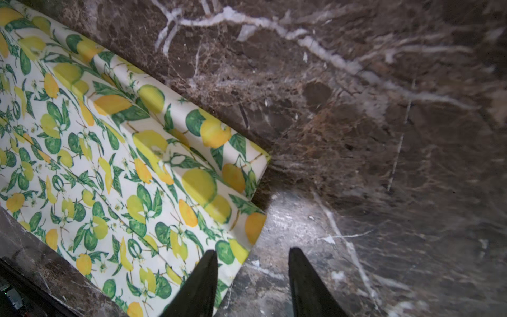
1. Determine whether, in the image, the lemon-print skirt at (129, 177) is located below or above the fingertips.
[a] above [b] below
[a]
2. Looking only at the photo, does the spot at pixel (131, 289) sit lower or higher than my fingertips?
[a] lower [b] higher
[a]
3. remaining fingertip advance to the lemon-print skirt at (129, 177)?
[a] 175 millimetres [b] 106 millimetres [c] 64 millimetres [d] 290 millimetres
[c]
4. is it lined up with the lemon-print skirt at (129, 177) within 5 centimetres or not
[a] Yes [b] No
[b]
